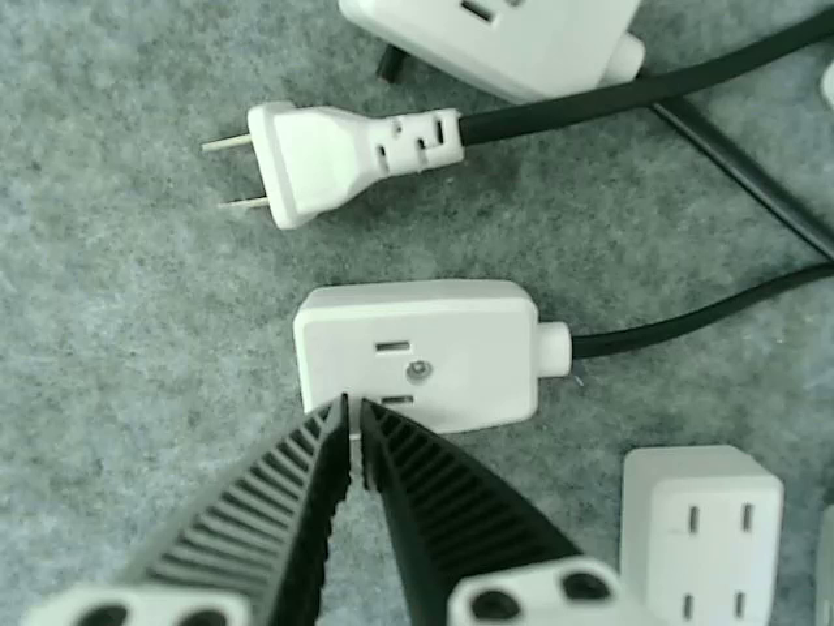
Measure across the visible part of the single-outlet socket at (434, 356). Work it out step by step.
True size: about 5.8 cm
Edge pixels: (296, 356), (572, 356)
Apparent size = 572 - 296 = 276 px
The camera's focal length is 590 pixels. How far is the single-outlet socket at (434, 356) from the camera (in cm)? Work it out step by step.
Distance = focal length * true size / apparent size = 590 * 5.8 / 276 = 12.4 cm
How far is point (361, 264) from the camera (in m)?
0.134
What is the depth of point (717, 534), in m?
0.131
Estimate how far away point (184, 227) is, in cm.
13.0
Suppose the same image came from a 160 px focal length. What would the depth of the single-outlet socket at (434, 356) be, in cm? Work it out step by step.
Distance = focal length * true size / apparent size = 160 * 5.8 / 276 = 3.4 cm
